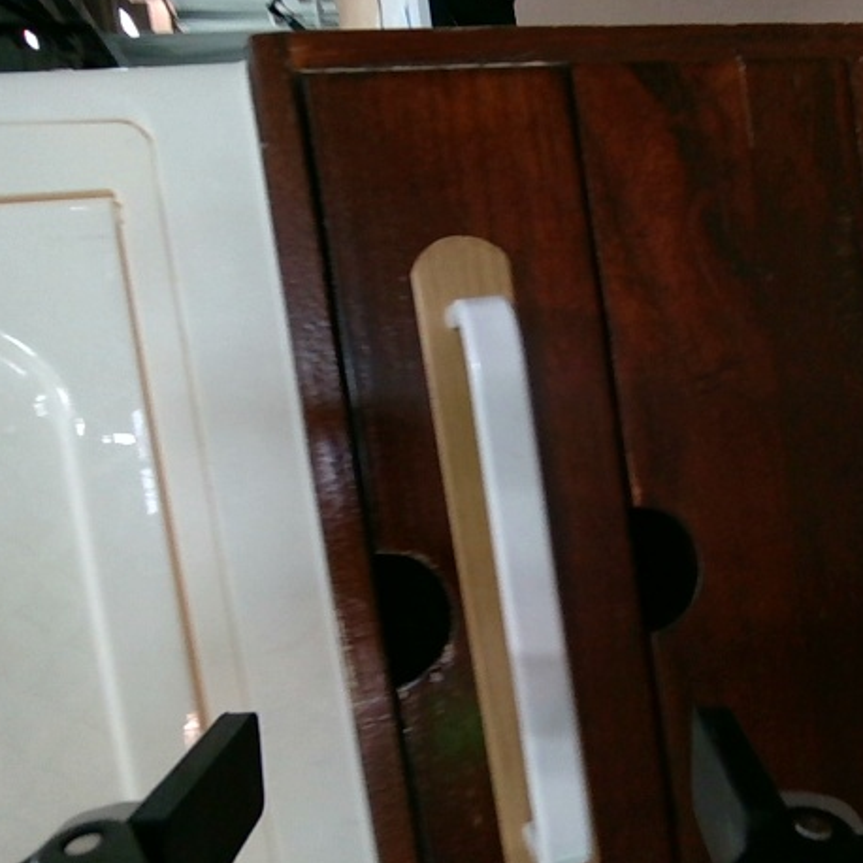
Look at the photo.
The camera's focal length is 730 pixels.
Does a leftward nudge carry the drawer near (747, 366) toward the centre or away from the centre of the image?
toward the centre

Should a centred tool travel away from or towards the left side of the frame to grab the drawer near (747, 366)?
away from

